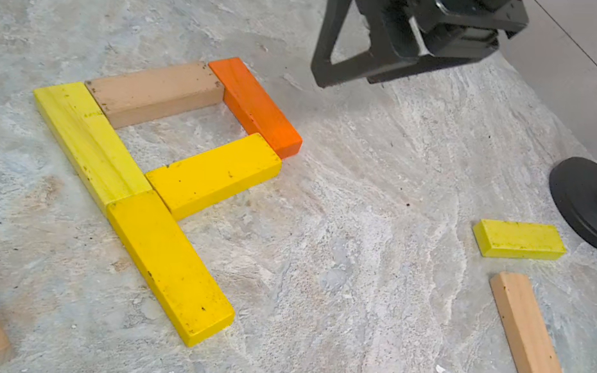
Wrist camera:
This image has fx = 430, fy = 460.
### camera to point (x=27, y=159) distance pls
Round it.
Roughly 28 centimetres.

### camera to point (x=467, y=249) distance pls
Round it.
Roughly 34 centimetres.

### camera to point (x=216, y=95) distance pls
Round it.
Roughly 35 centimetres.

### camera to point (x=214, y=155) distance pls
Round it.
Roughly 31 centimetres.

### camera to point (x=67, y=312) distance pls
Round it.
Roughly 23 centimetres.

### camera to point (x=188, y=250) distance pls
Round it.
Roughly 26 centimetres.

